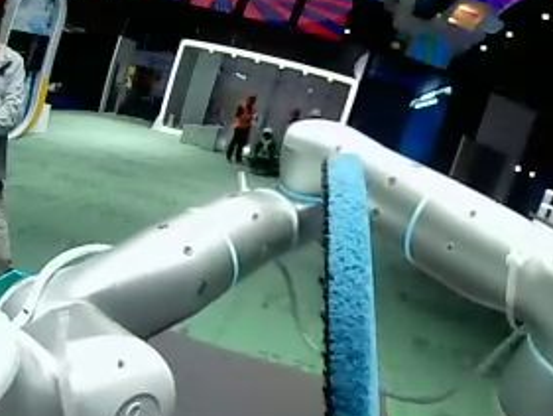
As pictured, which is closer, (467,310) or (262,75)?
(467,310)

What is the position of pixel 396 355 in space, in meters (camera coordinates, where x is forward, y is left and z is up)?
(2.652, -0.809, -1.014)

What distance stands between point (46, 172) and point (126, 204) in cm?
152.2

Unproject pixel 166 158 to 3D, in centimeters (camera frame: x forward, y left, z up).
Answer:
(662.6, 181.1, 83.1)

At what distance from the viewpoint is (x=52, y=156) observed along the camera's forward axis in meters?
5.593

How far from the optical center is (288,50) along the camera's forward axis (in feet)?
22.719

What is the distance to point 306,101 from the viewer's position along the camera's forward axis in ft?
23.125

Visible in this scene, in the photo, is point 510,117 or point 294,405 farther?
point 510,117

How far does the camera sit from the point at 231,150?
7.455 meters

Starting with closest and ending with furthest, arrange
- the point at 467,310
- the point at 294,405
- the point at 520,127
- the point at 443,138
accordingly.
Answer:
the point at 294,405 → the point at 467,310 → the point at 520,127 → the point at 443,138

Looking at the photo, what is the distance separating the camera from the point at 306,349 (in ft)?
8.301

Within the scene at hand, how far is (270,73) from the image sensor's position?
7.115 metres

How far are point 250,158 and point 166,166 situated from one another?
170.9cm

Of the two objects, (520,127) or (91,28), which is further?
(91,28)

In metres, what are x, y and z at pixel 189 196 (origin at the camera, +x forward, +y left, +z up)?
(5.157, 1.087, 0.170)

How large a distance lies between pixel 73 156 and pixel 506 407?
6.464 meters

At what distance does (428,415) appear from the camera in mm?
2027

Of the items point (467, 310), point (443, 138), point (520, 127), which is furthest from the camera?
point (443, 138)

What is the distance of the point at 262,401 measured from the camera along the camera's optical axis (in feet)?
2.723

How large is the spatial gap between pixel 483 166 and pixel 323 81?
9.789ft

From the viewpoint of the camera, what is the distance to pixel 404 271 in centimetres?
455.5

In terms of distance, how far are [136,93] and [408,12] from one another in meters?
4.998

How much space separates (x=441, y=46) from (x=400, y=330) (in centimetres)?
502.6
